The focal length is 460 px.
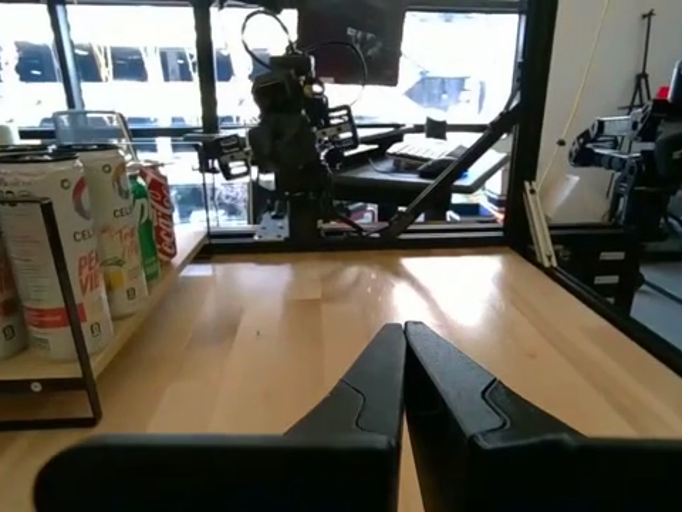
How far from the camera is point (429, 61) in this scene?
11.426 ft

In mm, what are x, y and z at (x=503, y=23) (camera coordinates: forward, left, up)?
(3461, -1240, 1769)

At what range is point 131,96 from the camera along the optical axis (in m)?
3.444

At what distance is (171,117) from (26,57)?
3.308ft

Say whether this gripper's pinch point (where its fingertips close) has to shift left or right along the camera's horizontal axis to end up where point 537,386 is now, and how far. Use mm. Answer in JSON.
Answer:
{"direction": "right", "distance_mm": 162}

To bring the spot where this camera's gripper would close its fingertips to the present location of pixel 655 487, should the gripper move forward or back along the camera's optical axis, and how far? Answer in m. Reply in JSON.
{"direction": "back", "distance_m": 0.075}

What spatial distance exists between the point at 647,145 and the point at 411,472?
2.443 feet

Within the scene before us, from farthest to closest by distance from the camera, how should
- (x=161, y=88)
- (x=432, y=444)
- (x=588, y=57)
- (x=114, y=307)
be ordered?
(x=161, y=88) → (x=588, y=57) → (x=114, y=307) → (x=432, y=444)

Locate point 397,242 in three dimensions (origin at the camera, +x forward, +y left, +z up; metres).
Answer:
(0.769, -0.094, 0.022)

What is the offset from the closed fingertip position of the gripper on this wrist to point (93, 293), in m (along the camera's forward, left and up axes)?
(0.254, 0.207, -0.009)

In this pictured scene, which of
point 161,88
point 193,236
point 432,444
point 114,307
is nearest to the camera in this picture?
point 432,444

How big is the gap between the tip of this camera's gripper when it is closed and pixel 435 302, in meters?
0.476

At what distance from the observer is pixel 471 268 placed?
0.681 metres

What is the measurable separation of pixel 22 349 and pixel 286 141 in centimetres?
34.0

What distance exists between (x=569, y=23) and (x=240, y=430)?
3688 millimetres

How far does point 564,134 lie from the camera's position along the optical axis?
3.073 m

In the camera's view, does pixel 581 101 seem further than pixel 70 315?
Yes

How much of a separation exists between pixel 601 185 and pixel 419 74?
5.260 feet

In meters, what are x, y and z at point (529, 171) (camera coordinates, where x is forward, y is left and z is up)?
(0.740, -0.307, 0.138)

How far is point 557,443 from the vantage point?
0.038 m

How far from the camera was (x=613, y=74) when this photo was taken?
3295 millimetres

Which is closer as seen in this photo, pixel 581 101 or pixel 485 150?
pixel 485 150

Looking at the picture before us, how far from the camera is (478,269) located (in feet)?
2.213

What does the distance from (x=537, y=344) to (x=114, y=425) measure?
15.70 inches

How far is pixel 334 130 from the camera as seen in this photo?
1.930 ft

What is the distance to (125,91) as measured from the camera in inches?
135.13
